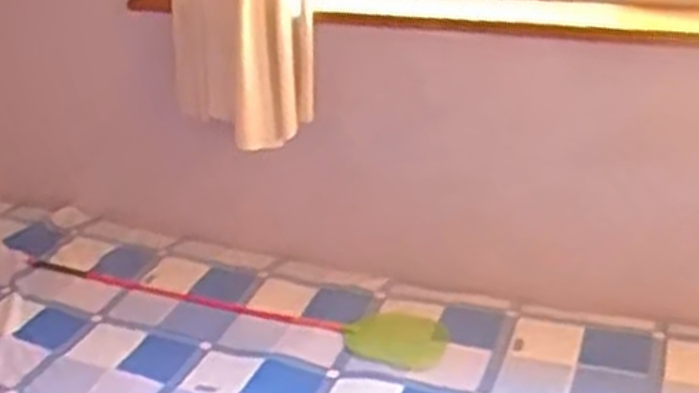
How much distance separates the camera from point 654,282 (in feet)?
7.974

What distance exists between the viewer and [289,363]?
1.455 meters

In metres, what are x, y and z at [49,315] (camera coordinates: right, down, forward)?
(-0.475, 0.190, 1.591)

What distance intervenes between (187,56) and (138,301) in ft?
1.416

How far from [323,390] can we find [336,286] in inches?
9.70

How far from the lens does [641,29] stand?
151.2cm

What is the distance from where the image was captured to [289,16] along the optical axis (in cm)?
157.2

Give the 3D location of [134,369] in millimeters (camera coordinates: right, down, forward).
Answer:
(-305, 247, 1446)

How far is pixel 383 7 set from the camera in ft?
5.047

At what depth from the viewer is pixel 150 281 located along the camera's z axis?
165.9cm

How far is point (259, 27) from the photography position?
1.648m

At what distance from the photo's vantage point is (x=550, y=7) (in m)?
1.518

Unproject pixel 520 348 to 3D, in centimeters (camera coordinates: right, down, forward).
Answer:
(22.6, 20.7, 148.0)

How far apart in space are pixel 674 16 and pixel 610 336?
0.441m

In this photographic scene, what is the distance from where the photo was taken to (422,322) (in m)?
1.545
